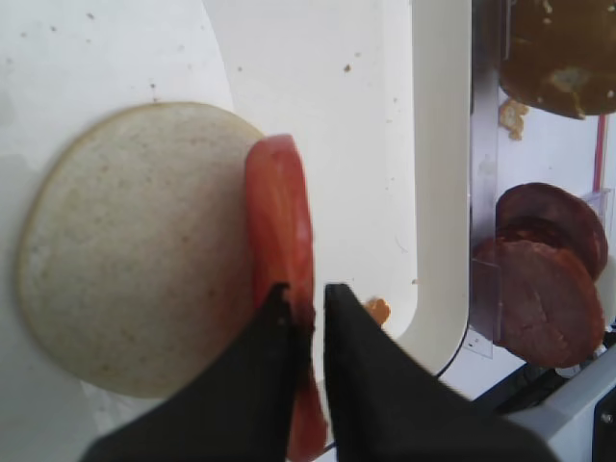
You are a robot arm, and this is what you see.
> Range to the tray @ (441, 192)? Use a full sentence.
The tray @ (441, 192) sits 21.8 centimeters from the camera.
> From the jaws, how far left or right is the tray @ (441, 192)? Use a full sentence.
The horizontal offset in the image from the tool tip to the tray @ (441, 192) is 6.1 centimeters to the right.
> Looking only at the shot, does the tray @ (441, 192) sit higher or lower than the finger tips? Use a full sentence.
The tray @ (441, 192) is higher in the shot.
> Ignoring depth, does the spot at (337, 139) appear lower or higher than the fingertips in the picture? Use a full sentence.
The spot at (337, 139) is higher in the picture.
